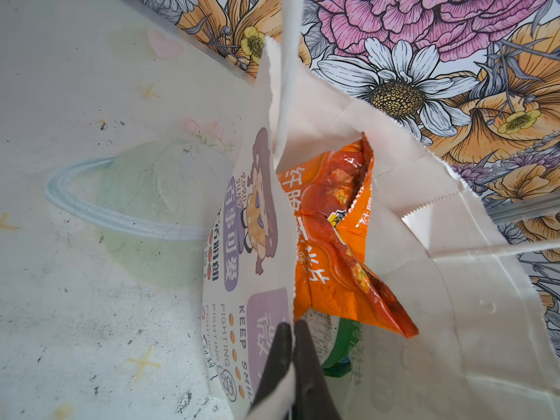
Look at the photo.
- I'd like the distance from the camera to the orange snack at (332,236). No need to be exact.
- 6 in
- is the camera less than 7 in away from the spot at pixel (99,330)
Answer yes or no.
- no
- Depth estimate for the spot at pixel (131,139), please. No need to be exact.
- 13 in
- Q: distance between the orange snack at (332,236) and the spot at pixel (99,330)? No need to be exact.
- 10 in
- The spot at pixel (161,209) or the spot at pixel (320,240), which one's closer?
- the spot at pixel (320,240)
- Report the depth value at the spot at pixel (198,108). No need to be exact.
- 15 in
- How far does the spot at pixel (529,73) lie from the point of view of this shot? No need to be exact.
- 15 in
